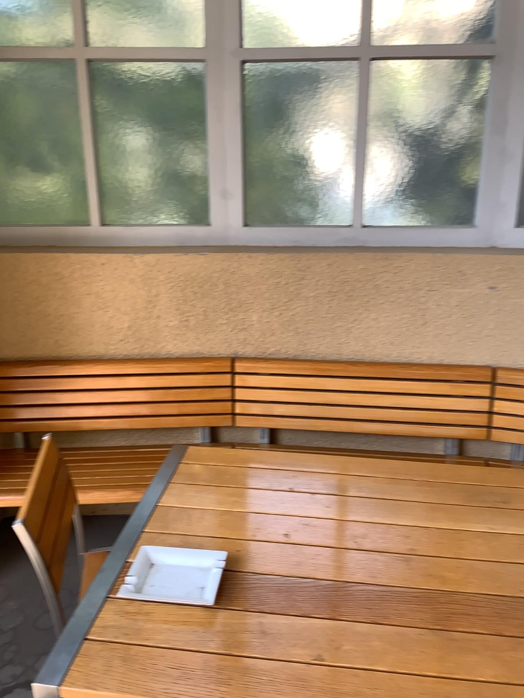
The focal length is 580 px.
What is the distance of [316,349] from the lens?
8.25ft

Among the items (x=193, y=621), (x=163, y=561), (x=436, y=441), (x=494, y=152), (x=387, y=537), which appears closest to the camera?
(x=193, y=621)

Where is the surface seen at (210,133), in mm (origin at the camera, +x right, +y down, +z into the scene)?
(-212, -869, 2430)

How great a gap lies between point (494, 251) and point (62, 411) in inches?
75.9

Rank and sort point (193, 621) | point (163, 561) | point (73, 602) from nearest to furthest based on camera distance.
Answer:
point (193, 621), point (163, 561), point (73, 602)

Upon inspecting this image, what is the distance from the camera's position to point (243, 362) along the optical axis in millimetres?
2490

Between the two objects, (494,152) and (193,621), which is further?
(494,152)

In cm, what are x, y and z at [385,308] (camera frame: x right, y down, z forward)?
(52, -14, 243)

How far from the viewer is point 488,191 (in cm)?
235

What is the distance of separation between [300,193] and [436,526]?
156 cm

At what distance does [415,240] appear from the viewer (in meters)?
2.44

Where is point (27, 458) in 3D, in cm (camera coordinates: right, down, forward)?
(-99, 50, 246)

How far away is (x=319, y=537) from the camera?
139 centimetres

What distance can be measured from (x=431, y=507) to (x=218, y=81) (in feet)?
5.98

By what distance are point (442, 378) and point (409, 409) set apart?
7.3 inches

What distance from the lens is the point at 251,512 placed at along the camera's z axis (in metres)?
1.49

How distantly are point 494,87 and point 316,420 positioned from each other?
4.98 ft

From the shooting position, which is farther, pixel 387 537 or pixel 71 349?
pixel 71 349

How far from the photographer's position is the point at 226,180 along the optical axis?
97.3 inches

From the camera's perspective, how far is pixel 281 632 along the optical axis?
1110 mm

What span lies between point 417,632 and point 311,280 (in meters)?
1.55

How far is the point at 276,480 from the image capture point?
165 centimetres

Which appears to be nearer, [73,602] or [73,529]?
[73,602]
